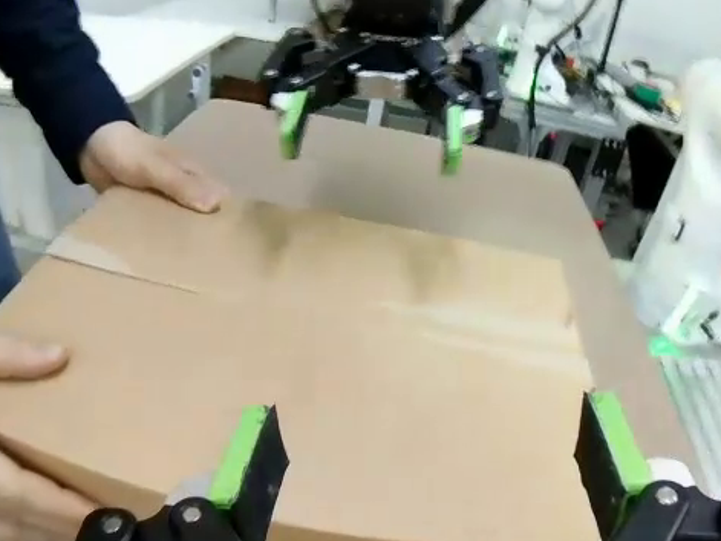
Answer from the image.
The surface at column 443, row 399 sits 281 millimeters from the camera.
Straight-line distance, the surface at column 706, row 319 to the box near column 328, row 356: 667 millimeters.
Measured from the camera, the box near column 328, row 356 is 294 millimeters away.
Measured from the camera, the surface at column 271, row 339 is 298 millimeters away.
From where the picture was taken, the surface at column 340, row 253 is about 369 millimeters away.
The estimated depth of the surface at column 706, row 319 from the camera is 706 millimeters.
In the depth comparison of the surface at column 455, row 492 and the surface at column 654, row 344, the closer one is the surface at column 455, row 492.
